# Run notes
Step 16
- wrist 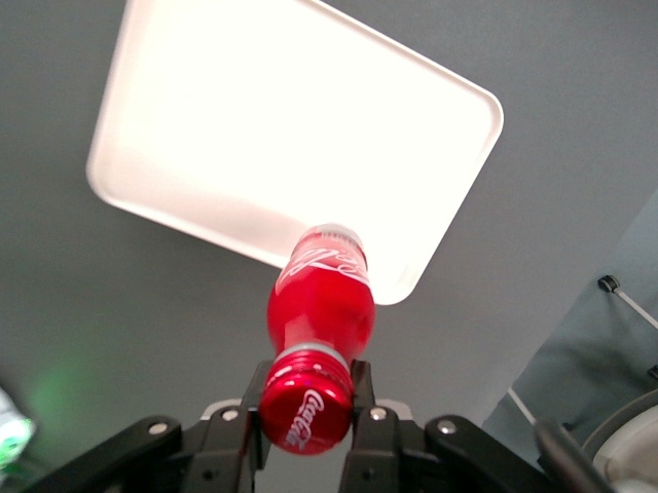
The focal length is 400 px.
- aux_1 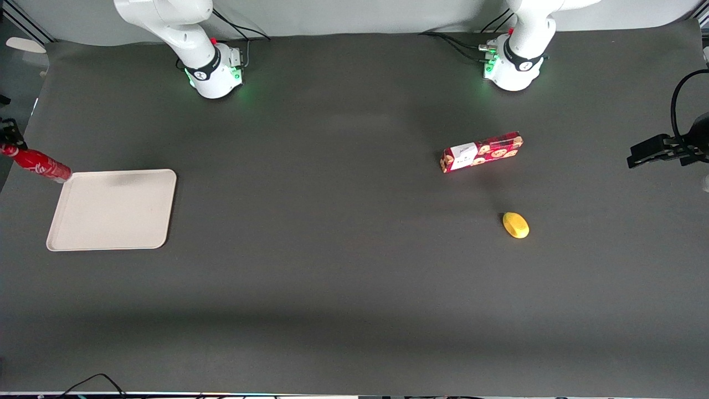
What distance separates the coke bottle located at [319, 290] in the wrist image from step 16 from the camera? approximately 0.172m
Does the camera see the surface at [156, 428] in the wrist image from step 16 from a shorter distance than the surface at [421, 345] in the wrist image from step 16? yes
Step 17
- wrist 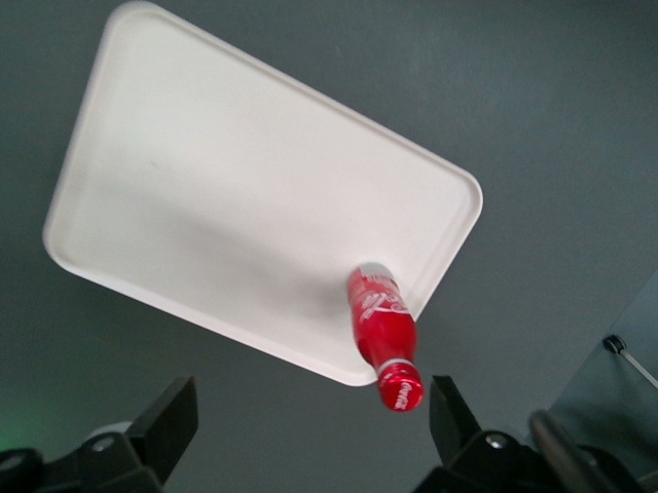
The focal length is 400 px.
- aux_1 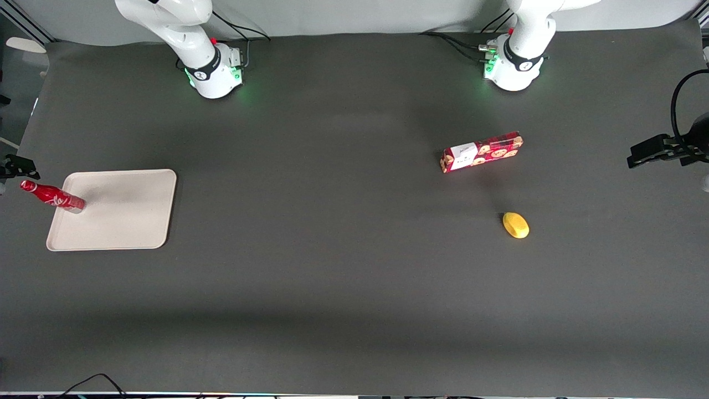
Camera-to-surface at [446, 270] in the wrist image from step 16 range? approximately 0.466m
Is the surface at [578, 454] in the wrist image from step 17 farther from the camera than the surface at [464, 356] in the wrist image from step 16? no
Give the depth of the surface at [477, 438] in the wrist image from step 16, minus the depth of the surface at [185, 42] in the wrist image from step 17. -0.209m
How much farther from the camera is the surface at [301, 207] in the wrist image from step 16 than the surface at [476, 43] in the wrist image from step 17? 0.104m
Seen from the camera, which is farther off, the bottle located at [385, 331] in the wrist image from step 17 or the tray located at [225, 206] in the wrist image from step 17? the tray
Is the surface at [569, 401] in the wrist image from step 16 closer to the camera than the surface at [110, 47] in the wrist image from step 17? no
